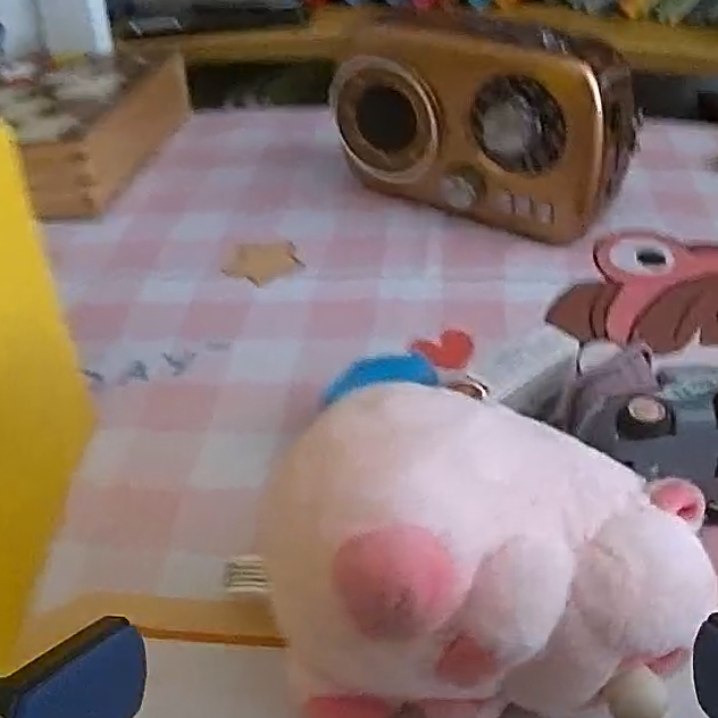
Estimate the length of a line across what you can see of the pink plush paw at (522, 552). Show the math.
True size: about 9.8 cm
Endpoints: (267, 575), (701, 537)
Size in pixels = sqrt((701 - 267)^2 + (575 - 537)^2) = 436 px
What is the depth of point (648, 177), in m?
0.425
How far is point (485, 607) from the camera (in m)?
0.160
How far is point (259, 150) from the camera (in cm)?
45.7
